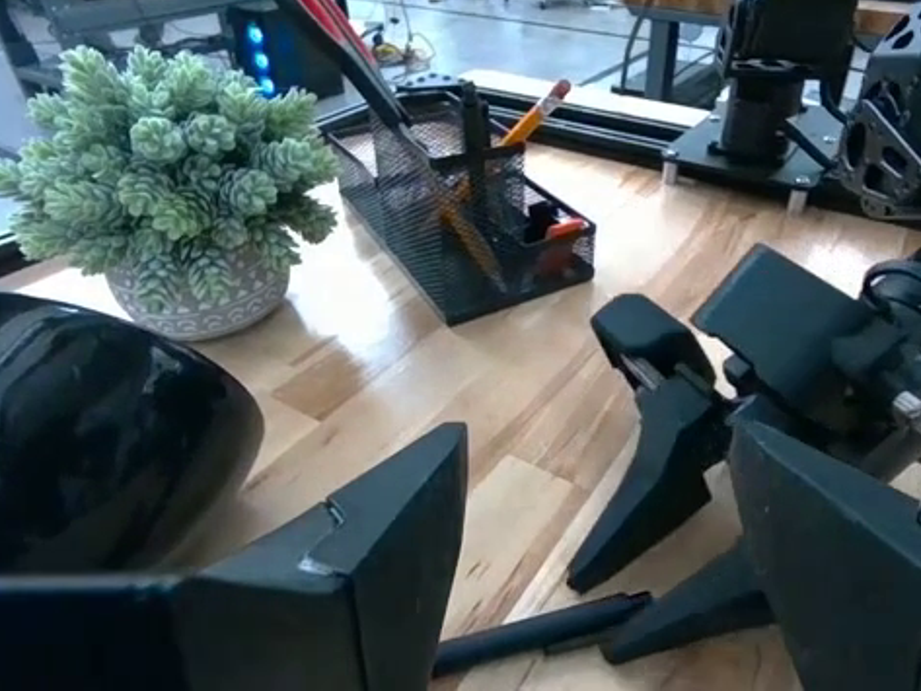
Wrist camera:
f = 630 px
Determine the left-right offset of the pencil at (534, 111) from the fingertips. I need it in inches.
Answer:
left by 0.8
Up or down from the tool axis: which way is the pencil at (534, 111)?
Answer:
up
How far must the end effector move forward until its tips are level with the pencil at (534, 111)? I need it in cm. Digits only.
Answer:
22.9
